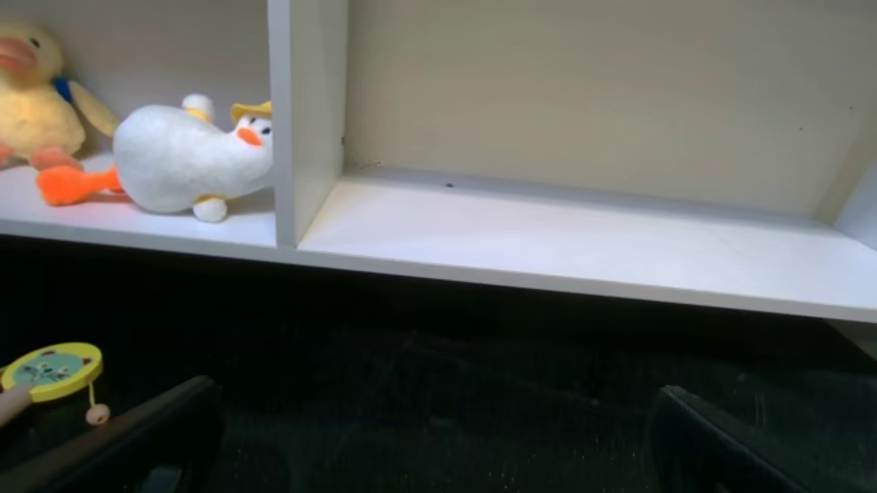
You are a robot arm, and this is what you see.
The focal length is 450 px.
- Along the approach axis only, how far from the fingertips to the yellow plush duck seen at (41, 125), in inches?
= 10.8
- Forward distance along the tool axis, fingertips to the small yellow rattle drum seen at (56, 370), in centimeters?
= 13.5
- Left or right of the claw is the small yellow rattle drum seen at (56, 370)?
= left
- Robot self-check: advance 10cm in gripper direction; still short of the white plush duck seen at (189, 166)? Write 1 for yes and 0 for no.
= 1
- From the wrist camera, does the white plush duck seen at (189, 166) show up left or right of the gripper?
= left
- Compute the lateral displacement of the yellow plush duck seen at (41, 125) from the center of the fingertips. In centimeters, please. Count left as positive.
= +31.4
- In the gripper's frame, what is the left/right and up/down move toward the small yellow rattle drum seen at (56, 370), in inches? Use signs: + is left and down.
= (+9.6, +5.0)
